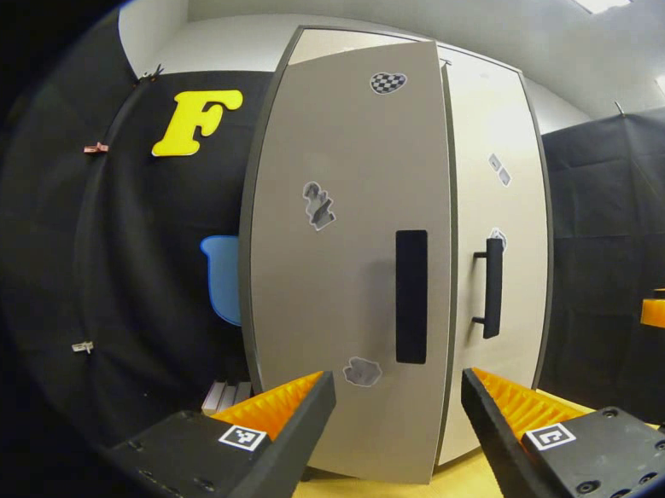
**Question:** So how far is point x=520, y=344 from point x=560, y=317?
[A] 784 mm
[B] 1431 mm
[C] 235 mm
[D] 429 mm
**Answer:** [A] 784 mm

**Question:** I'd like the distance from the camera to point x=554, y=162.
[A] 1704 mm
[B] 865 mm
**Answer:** [B] 865 mm

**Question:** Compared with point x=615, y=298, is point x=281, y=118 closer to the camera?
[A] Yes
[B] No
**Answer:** [A] Yes

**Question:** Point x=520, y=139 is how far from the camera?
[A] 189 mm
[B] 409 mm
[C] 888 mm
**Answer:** [B] 409 mm

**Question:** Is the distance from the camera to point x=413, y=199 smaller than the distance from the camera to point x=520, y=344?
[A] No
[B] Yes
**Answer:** [B] Yes

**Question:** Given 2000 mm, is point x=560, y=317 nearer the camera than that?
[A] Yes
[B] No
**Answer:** [A] Yes

